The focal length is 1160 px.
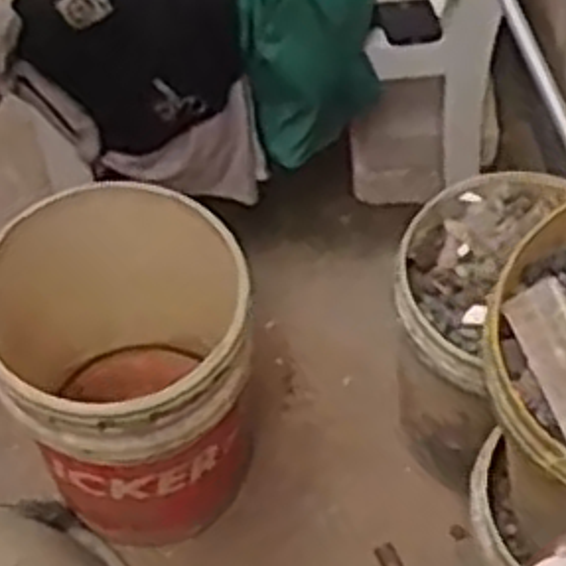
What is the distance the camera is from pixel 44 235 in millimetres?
1487

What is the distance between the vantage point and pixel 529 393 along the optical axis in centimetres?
97.4

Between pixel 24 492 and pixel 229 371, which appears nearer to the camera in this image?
pixel 229 371

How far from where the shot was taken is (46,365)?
1.70 meters

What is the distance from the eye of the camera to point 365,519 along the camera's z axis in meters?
1.61

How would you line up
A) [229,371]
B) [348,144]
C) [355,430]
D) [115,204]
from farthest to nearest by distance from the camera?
[348,144]
[355,430]
[115,204]
[229,371]

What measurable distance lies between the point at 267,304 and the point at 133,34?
585 mm

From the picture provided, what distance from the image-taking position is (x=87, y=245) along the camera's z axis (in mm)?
1526

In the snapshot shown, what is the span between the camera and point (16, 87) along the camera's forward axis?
5.316 ft

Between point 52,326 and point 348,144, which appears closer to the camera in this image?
point 52,326

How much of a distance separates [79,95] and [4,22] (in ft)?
0.43

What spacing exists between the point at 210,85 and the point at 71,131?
0.702 feet

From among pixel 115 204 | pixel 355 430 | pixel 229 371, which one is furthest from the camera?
pixel 355 430

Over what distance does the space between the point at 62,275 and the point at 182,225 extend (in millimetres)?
171

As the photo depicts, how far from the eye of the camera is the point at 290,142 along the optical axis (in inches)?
67.40

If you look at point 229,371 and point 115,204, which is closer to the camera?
point 229,371

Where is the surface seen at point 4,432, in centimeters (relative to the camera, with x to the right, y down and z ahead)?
(-42.1, 22.9, 176.9)

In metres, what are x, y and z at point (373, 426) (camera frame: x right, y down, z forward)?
(0.134, 0.214, 1.700)

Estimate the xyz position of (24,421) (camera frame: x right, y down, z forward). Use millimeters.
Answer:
(-296, 160, 1338)

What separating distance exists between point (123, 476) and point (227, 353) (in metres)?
0.25

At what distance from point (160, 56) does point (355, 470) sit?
2.083ft

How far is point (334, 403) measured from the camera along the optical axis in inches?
69.54

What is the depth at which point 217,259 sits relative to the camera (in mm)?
1650
